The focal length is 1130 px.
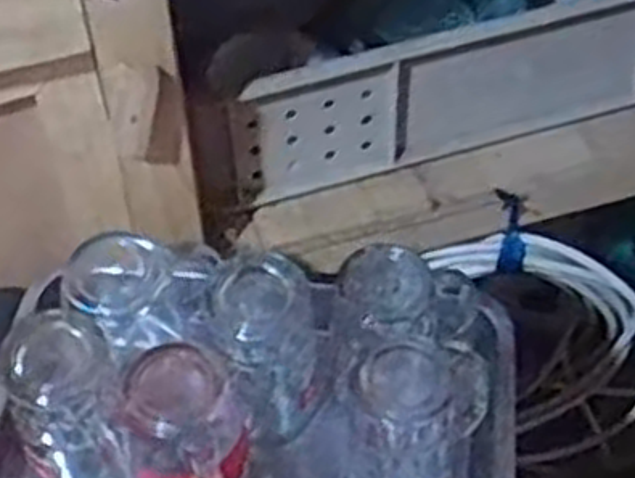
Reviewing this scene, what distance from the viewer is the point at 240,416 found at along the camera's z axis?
737 mm

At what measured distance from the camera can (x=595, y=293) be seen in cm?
106.5

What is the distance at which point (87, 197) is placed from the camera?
2.765 ft

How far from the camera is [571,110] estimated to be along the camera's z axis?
1.02 metres

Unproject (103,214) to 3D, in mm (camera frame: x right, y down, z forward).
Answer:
(-162, -18, 854)

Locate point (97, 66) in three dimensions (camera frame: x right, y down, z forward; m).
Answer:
(-0.144, -0.113, 0.734)

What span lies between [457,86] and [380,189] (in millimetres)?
109

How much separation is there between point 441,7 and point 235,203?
0.890 feet

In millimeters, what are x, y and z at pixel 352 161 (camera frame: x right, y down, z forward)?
(30, -66, 974)

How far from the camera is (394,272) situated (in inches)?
28.53

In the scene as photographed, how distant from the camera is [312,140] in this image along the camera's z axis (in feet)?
3.10

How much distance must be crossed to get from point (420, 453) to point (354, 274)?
0.383 ft

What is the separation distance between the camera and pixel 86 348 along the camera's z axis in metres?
0.70

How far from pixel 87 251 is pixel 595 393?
0.68 meters

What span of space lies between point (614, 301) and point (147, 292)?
50.0 centimetres

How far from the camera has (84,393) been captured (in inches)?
27.27

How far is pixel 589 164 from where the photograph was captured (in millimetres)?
1010

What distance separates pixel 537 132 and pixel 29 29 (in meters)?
0.50
